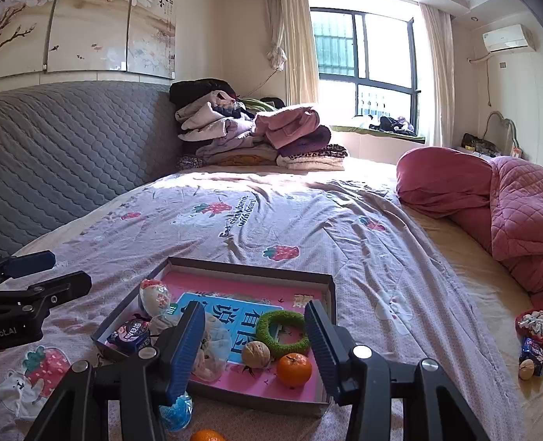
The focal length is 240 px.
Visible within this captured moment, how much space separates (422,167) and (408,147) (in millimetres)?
2220

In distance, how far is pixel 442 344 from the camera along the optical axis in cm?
23.6

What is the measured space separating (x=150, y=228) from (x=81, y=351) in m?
0.39

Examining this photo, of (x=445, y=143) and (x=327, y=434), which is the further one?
(x=445, y=143)

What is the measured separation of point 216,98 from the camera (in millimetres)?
1311

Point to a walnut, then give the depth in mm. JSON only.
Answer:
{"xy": [255, 354], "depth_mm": 231}

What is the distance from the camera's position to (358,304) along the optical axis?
1.131 ft

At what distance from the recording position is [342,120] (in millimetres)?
2870

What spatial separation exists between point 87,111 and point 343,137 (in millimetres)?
2552

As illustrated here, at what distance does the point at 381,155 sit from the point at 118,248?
111.11 inches

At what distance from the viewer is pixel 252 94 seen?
99.33 inches

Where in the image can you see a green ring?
[285, 332]

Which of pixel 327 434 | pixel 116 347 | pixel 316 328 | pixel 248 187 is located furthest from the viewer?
pixel 248 187

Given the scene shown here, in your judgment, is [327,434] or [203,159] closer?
[327,434]

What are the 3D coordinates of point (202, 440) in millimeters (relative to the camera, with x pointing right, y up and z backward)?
(-56, -185, -132)

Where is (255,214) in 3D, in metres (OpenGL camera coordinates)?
(-0.042, 0.017, -0.650)

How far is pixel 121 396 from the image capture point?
0.05 meters

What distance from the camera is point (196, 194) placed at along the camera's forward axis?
80.2 centimetres

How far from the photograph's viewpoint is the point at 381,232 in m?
0.56
